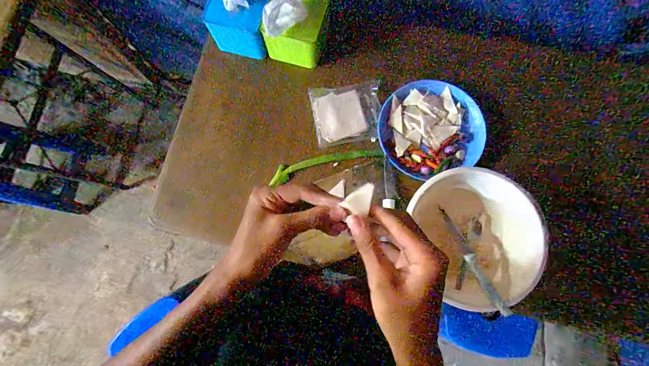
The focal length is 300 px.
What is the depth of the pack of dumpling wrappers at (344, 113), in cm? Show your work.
Opposite edges: (312, 113), (381, 105)
Real span ≈ 15.5 cm
Span in pixels = sqrt((381 - 312)^2 + (113 - 105)^2) = 69 px
Depth = focal length * real span / span in pixels = 300 * 15.5 / 69 = 67.4 cm
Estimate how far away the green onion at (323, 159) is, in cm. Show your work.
Opposite edges: (270, 180), (380, 151)
Real span ≈ 24.6 cm
Span in pixels = sqrt((380 - 270)^2 + (180 - 151)^2) = 114 px
Depth = focal length * real span / span in pixels = 300 * 24.6 / 114 = 64.7 cm
